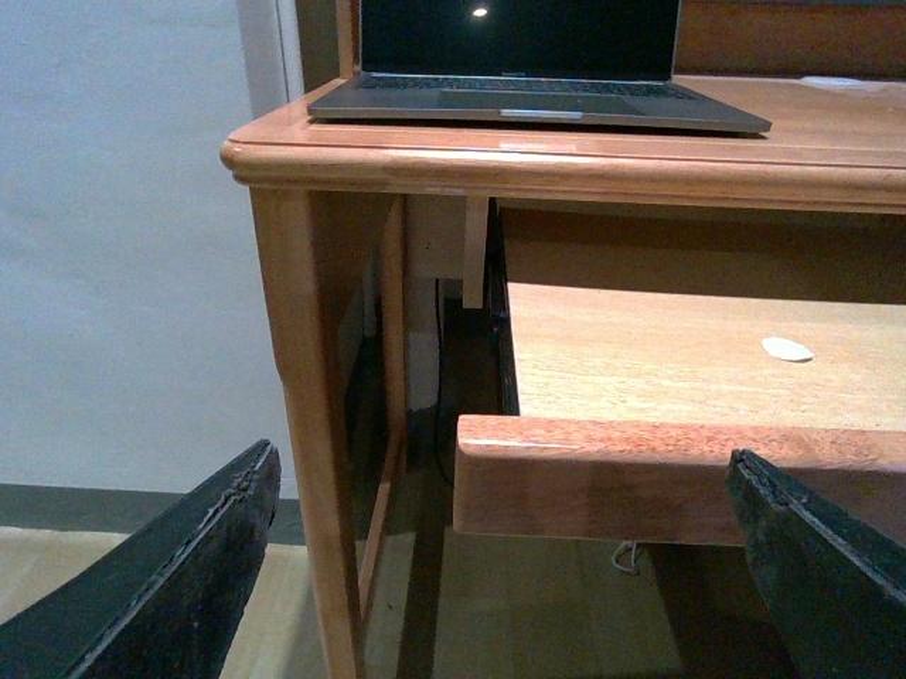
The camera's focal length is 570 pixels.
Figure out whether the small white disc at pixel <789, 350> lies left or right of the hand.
Right.
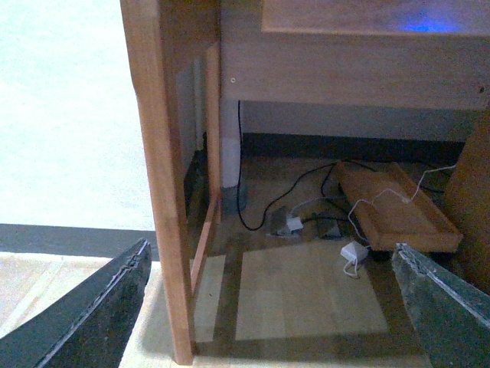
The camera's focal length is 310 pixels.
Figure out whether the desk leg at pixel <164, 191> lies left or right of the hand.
Left.
